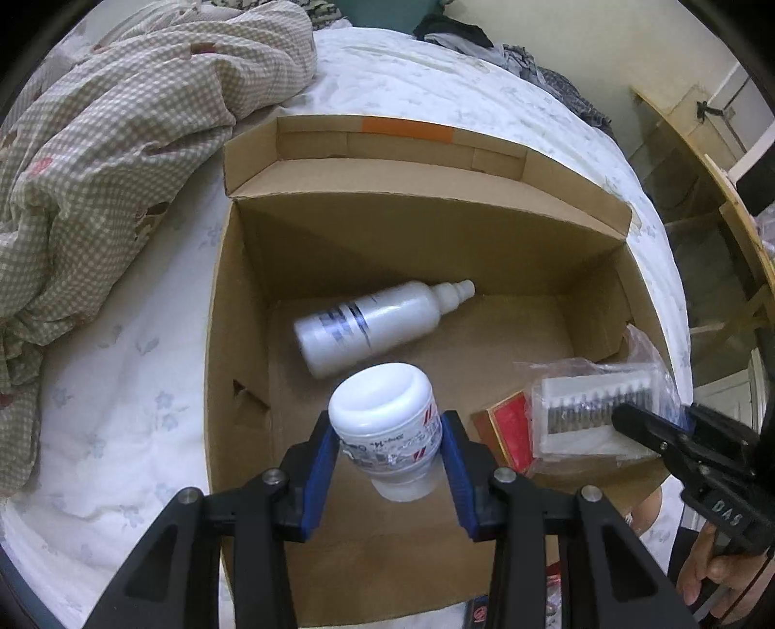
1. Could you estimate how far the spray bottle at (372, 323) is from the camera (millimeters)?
182 mm
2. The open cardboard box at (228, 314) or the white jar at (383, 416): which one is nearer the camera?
the white jar
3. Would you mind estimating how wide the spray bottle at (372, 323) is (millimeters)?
38 mm
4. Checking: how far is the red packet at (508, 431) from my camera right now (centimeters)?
18.3 cm
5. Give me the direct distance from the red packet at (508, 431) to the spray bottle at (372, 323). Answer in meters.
0.115 m
